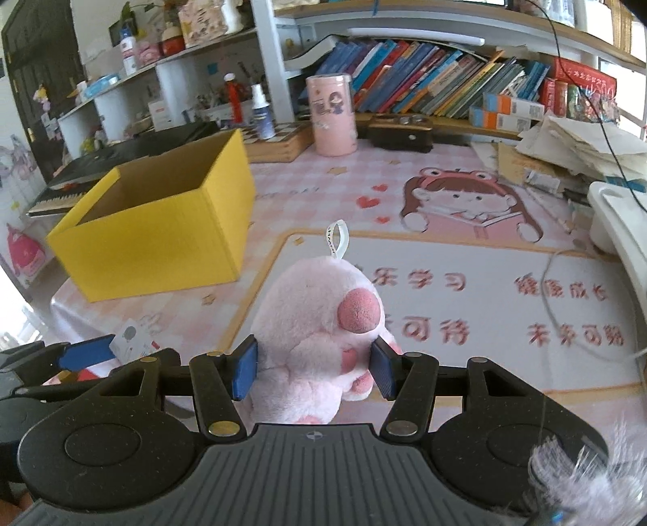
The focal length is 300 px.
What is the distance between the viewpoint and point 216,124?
747 millimetres

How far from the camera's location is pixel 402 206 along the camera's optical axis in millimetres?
397

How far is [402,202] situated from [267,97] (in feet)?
2.033

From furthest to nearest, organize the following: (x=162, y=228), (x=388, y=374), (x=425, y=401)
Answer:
1. (x=162, y=228)
2. (x=388, y=374)
3. (x=425, y=401)

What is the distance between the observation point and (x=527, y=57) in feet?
1.489

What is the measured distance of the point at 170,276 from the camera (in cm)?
31.5

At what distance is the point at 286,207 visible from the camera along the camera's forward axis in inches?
17.11

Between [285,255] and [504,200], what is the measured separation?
0.334 meters

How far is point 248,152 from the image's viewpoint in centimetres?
57.9

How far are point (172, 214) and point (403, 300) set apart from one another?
23.5 cm

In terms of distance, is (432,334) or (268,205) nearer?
(432,334)

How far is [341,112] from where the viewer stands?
50.1cm

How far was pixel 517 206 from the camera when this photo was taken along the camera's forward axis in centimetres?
36.7

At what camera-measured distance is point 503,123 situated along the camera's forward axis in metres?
0.512

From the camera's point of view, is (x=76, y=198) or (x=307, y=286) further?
(x=76, y=198)

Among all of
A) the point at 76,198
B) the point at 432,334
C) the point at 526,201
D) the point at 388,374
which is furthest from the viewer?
the point at 76,198

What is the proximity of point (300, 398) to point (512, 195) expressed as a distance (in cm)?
45.3

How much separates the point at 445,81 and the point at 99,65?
146.6 cm

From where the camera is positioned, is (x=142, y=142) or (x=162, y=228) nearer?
(x=162, y=228)

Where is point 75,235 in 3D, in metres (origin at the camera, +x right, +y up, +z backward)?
(-0.269, 0.038, -0.265)

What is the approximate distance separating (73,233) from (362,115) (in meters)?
0.617

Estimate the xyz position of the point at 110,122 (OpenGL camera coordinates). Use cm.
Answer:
(-80.1, 57.9, -89.6)

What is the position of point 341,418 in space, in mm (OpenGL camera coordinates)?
(22, -111, -204)
